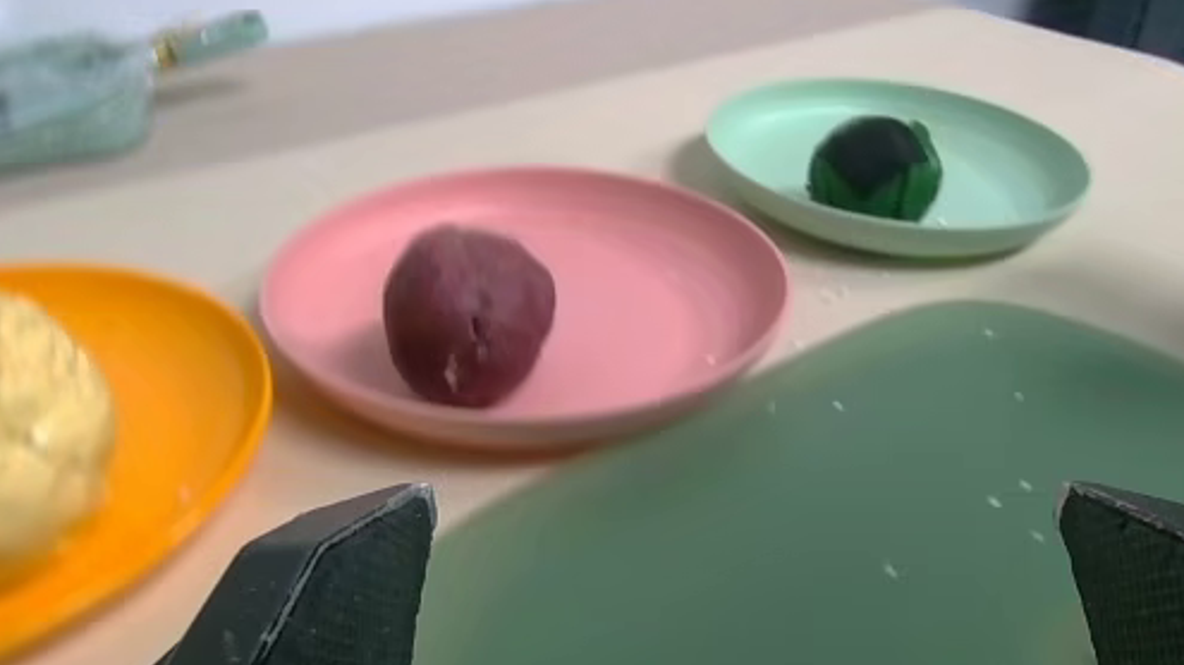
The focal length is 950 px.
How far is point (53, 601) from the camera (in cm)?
23.0
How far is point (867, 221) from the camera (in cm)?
40.8
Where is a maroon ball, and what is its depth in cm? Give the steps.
Pixel: (465, 293)
Opposite edges: (384, 304), (549, 331)
Apparent span = sqrt((549 - 384)**2 + (331 - 304)**2) = 167 px
Physical span ~ 5.3 cm
Depth = focal length * physical span / apparent span = 950 * 5.3 / 167 = 30.1 cm
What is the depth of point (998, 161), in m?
0.515
